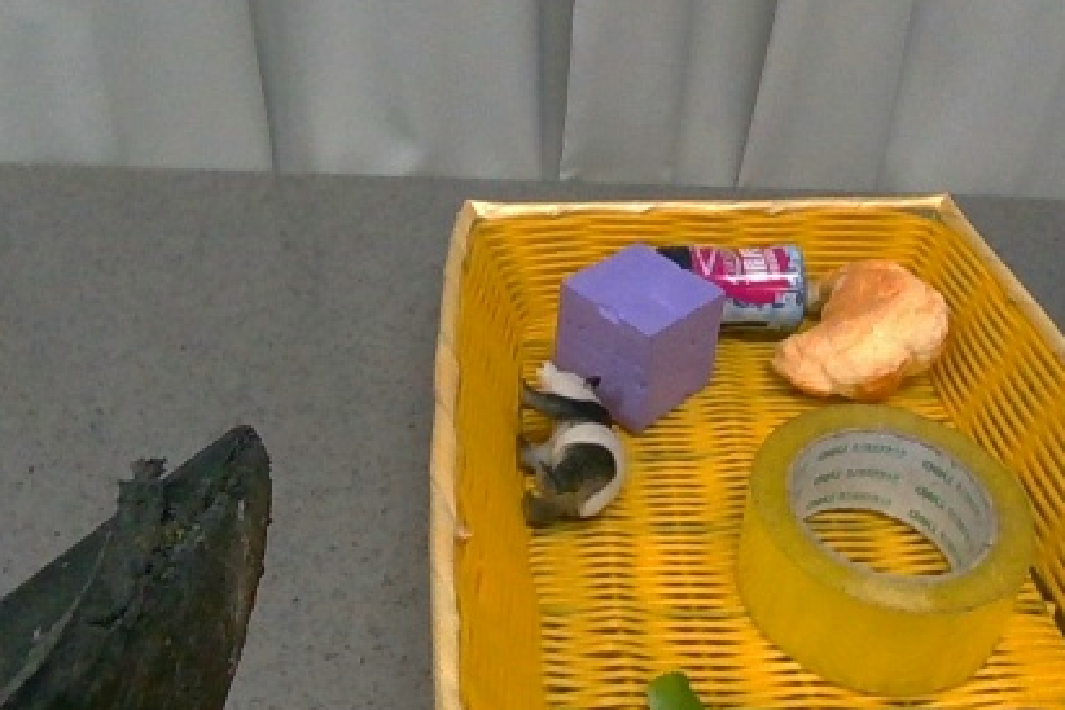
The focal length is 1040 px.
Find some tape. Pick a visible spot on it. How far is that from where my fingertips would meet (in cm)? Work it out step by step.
Where the fingertips would meet: at (702, 465), depth ≈ 10.2 cm
Tape: at (900, 636), depth ≈ 36.7 cm
Forward = object depth − fingertip depth = 36.7 − 10.2 = 26.5 cm
Right of the fingertips ≈ 9.8 cm
Down from the fingertips ≈ 10.9 cm
Total distance = √(forward² + right² + down²) = √(26.5² + 9.8² + 10.9²) = 30.3 cm
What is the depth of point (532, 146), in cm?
70.7
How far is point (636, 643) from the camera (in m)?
0.400
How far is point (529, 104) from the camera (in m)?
0.688
